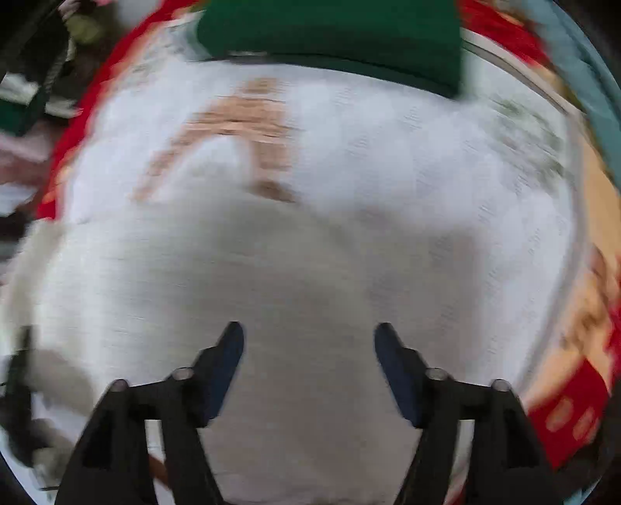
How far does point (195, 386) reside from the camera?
7.0cm
